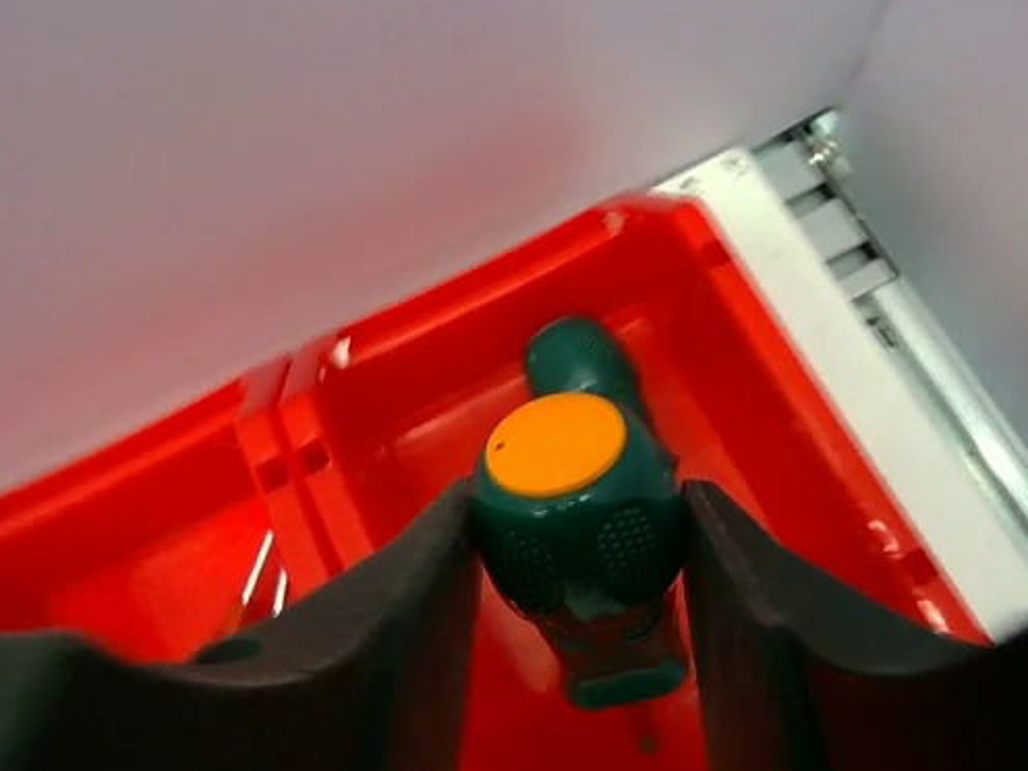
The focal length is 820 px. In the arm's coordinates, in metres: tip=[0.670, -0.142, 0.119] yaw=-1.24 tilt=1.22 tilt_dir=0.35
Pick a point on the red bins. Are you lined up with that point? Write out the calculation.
Red bins: pixel (788, 388)
Going straight down, the gripper lands at: (579, 502)
Error right in the picture ≈ 0.048 m
Error up in the picture ≈ 0.035 m
Picture right, in the arm's axes = (cos(yaw), sin(yaw)) = (cos(-1.24), sin(-1.24)) = (0.325, -0.946)
Picture up, in the arm's axes = (-sin(yaw), cos(yaw)) = (0.946, 0.325)
Move = error right × picture right + error up × picture up = 0.048 × (0.325, -0.946) + 0.035 × (0.946, 0.325) = (0.049, -0.034) m
New position = tip + move = (0.670, -0.142) + (0.049, -0.034) = (0.719, -0.176) m
Length of the move = √(0.049² + (-0.034)²) = 0.060 m
Lined up (within 0.02 m)? 0.060 ≥ 0.02, so no
